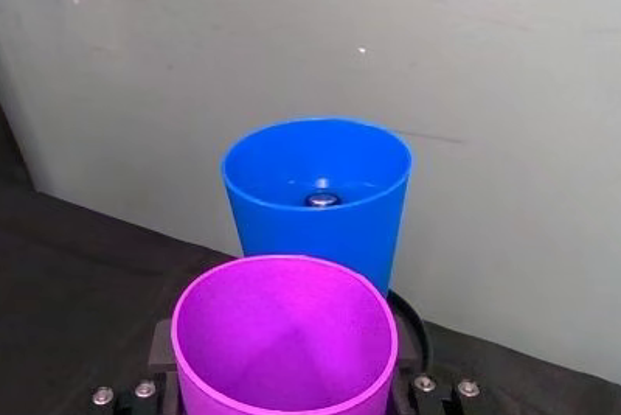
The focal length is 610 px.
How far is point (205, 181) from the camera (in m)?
0.88
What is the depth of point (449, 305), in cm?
75.8
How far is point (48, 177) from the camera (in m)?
1.10
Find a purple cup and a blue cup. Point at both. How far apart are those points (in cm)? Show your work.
Purple cup: at (284, 339), depth: about 15.5 cm
Blue cup: at (315, 171), depth: about 20.0 cm
Gap in the image plane: about 4.2 cm
Depth gap = 20.0 - 15.5 = 4.5 cm
Distance = sqrt(gap in the image plane^2 + depth gap^2) = sqrt(4.2^2 + 4.5^2) = 6.2 cm
